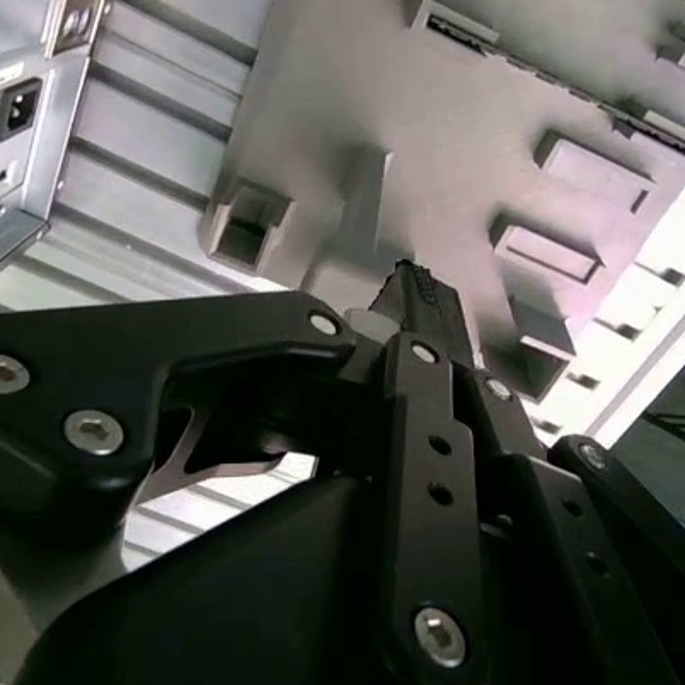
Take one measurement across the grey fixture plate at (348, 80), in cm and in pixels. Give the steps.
Physical span ~ 21.7 cm
Opposite edges: (257, 61), (676, 195)
Span in the image = sqrt((676 - 257)**2 + (195 - 61)**2) = 440 px
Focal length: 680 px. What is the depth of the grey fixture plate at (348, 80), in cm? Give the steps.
Distance = focal length * physical span / span in the image = 680 * 21.7 / 440 = 33.5 cm
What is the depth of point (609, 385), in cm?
41.1
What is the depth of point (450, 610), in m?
0.07
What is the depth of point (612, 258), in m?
0.36
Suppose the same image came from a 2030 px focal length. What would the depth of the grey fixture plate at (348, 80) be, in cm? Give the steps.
Distance = focal length * physical span / span in the image = 2030 * 21.7 / 440 = 100.1 cm
